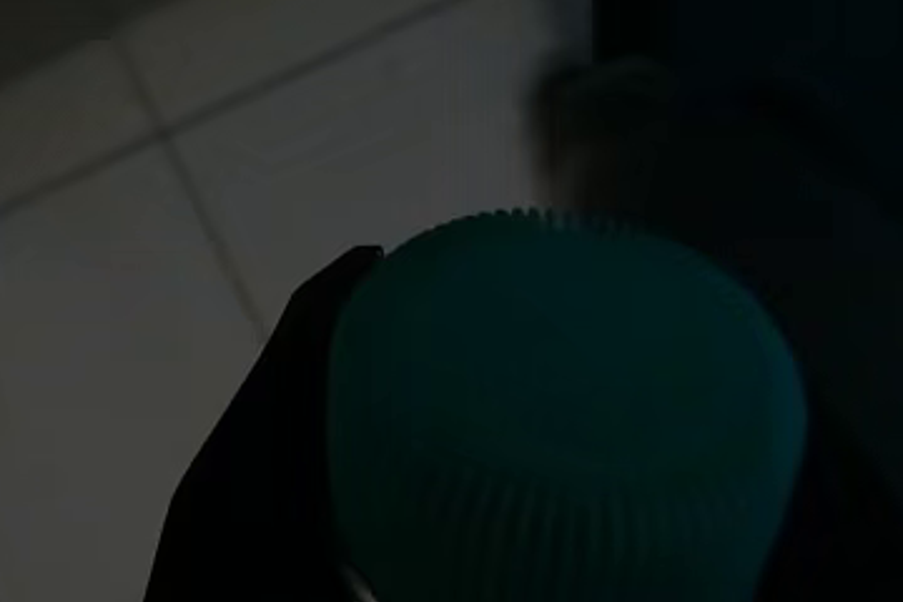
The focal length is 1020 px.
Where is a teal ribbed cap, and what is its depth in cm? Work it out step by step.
Location: (568, 422)
Edges: (330, 413), (789, 497)
Apparent span = sqrt((789 - 330)**2 + (497 - 413)**2) = 467 px
Physical span ~ 3.1 cm
Distance = focal length * physical span / apparent span = 1020 * 3.1 / 467 = 6.8 cm
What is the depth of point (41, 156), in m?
0.69
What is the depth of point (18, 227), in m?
0.70
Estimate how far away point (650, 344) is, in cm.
7.0
